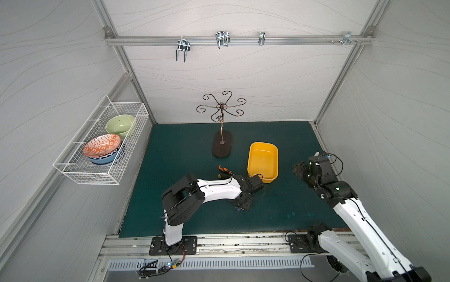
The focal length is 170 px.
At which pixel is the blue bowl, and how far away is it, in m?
(109, 158), 0.581 m
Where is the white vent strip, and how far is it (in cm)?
(267, 262), 71.6 cm
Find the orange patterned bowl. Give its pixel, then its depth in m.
(107, 143), 0.657 m
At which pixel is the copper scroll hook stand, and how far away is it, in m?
(218, 116), 0.798 m
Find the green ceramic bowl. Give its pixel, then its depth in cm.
(120, 124), 75.0 cm
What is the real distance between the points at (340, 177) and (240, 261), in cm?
73.7
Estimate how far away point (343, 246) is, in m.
0.561
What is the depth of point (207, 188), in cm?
51.1
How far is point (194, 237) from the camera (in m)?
0.767
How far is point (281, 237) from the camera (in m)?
0.787
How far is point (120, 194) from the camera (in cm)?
88.6
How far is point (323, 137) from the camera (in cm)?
121.7
